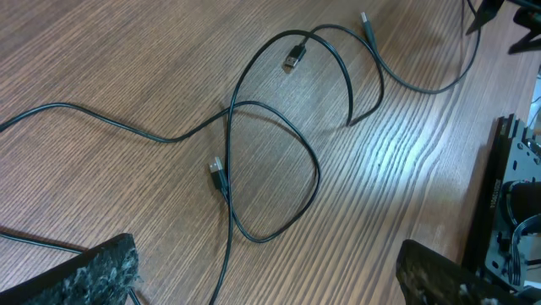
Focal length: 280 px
Query: Camera view: the small plug near (297, 52) left or right of the gripper? Tell me briefly.
Result: The answer is right.
Query: Quick check: fingertips to the small plug near (297, 52), along the approach axis, how far? Tell me briefly.
Result: Roughly 26 centimeters ahead of the tips.
Query: In the image seen by the wrist camera, must the arm shift upward or downward to aim at the small plug near (297, 52)? Tell me briefly.
Result: Go up to aim at the small plug near (297, 52).
